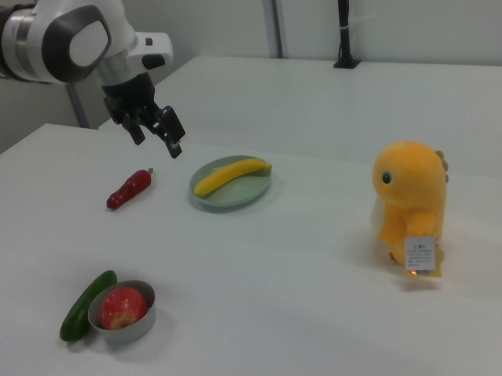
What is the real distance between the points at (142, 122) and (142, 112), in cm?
1.5
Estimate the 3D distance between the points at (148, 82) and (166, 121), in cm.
6.6
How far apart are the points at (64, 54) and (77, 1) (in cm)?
7.8
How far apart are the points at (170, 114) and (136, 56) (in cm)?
11.2
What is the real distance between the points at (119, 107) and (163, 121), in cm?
7.2
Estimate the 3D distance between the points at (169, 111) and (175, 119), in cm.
2.0
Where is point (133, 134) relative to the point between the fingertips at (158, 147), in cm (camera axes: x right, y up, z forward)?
-4.4, 2.4, 0.1
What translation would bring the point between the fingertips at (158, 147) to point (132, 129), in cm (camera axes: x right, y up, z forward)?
-4.5, 3.2, -0.3
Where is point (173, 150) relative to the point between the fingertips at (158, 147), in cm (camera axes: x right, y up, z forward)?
3.5, -0.7, -4.2
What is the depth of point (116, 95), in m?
0.858
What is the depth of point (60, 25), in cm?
70.0
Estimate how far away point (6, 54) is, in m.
0.723
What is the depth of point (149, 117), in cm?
89.9
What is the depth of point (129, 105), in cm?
87.1
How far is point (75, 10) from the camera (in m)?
0.721
